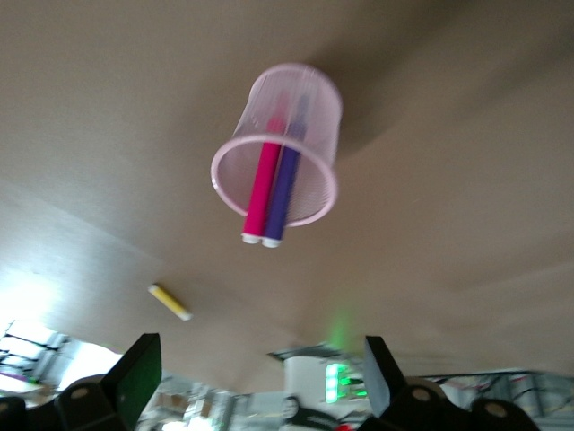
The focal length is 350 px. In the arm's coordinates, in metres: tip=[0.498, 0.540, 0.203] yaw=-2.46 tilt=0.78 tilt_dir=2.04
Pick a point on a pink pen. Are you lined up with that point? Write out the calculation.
Pink pen: at (254, 228)
Where the gripper would land if lowered vertically: (321, 100)
Gap right in the image ≈ -0.035 m
Gap up in the image ≈ -0.043 m
Image right, in the arm's axes = (cos(yaw), sin(yaw)) = (cos(-2.46), sin(-2.46)) = (-0.777, -0.630)
Image up, in the arm's axes = (-sin(yaw), cos(yaw)) = (0.630, -0.777)
Move = gap right * image right + gap up * image up = -0.035 * (-0.777, -0.630) + (-0.043) * (0.630, -0.777) = (0.000, 0.055) m
New position = tip + move = (0.498, 0.540) + (0.000, 0.055) = (0.498, 0.595) m
Length of the move = sqrt(0.000^2 + 0.055^2) = 0.055 m
Lined up (within 0.02 m)? 0.055 >= 0.02, so no
